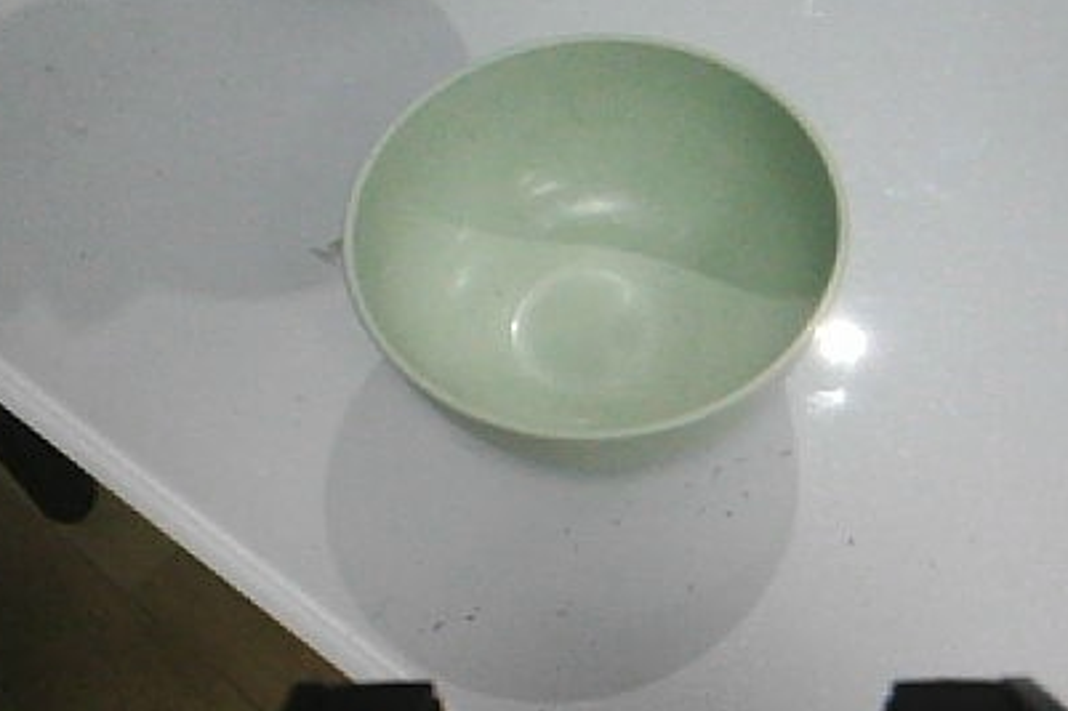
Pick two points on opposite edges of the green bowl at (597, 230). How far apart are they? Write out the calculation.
Actual size ≈ 12.8 cm
Edge pixels: (344, 239), (840, 239)
Size in pixels = 840 − 344 = 496 px
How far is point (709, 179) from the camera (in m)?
0.389
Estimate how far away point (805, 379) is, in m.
0.392
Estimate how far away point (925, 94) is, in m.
0.446
